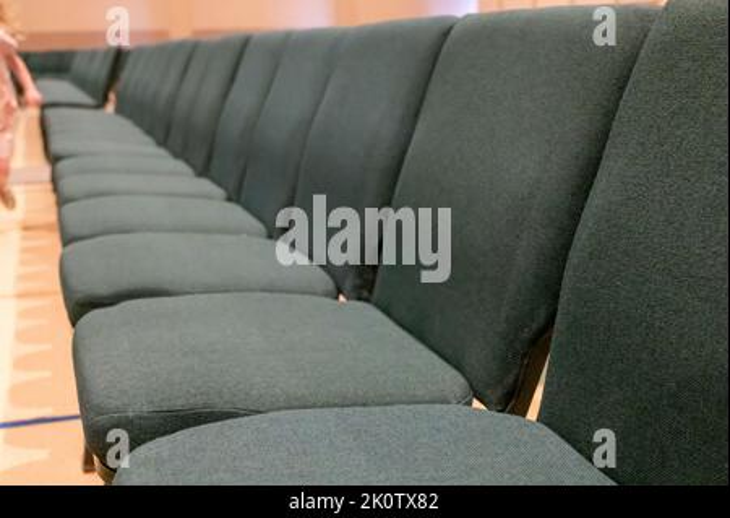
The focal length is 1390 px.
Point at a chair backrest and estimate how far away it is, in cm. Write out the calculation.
Location: (506, 182)
Opposite edges: (455, 364), (555, 10)
Apparent span = sqrt((555 - 455)^2 + (364 - 10)^2) = 368 px
True span: about 39.2 cm
Distance = focal length * true span / apparent span = 1390 * 39.2 / 368 = 148.1 cm
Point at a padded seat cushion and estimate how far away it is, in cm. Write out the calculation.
Location: (364, 450)
Opposite edges: (130, 460), (602, 474)
Apparent span = sqrt((602 - 130)^2 + (474 - 460)^2) = 472 px
True span: about 42.9 cm
Distance = focal length * true span / apparent span = 1390 * 42.9 / 472 = 126.3 cm
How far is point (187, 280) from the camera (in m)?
1.880
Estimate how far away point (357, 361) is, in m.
1.543
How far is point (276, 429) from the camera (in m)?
1.301
